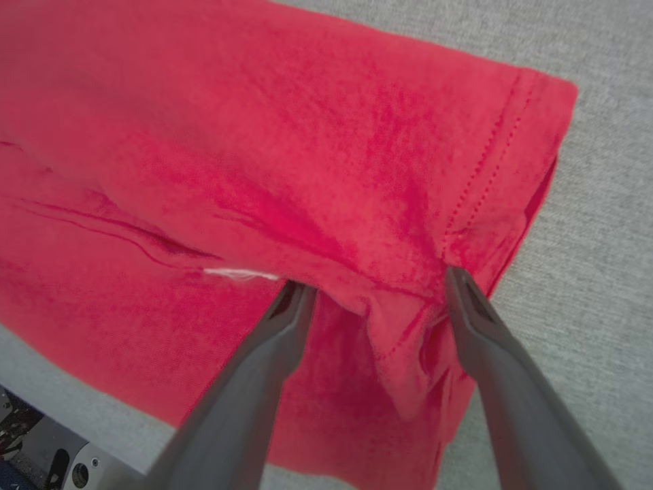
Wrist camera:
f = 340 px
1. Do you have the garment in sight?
Yes.
